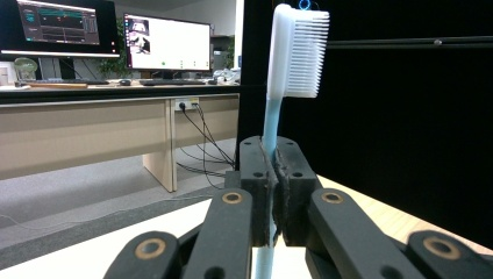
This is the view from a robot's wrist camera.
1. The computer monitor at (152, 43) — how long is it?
21.2 inches
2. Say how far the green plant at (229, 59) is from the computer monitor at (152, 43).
99.0 inches
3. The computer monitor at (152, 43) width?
12.6 inches
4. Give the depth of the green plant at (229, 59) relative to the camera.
156.2 inches
